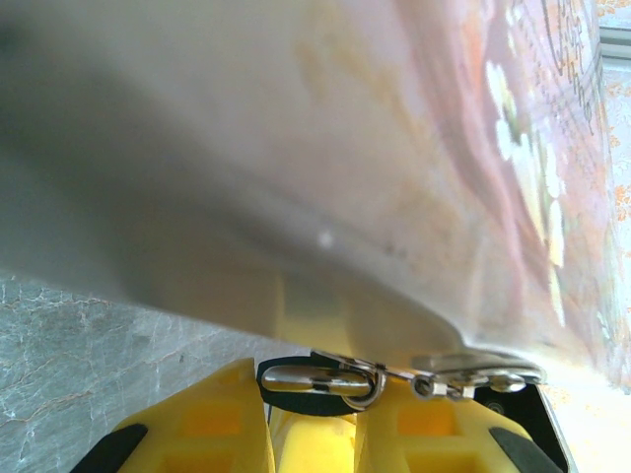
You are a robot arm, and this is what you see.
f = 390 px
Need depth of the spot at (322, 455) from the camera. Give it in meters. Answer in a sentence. The camera sees the spot at (322, 455) at a depth of 0.118 m.
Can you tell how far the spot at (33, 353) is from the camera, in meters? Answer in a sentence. The range from the camera to the spot at (33, 353) is 0.173 m.
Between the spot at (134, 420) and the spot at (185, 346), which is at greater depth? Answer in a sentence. Looking at the spot at (134, 420) and the spot at (185, 346), the one further back is the spot at (185, 346).
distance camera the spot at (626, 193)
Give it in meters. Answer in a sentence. The spot at (626, 193) sits 0.530 m from the camera.
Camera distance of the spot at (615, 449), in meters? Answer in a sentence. The distance between the lens and the spot at (615, 449) is 0.499 m.
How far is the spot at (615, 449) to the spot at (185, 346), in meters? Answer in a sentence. As the crow flies, the spot at (615, 449) to the spot at (185, 346) is 0.569 m.
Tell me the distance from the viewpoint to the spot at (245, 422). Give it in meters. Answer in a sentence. From the viewpoint of this photo, the spot at (245, 422) is 0.066 m away.
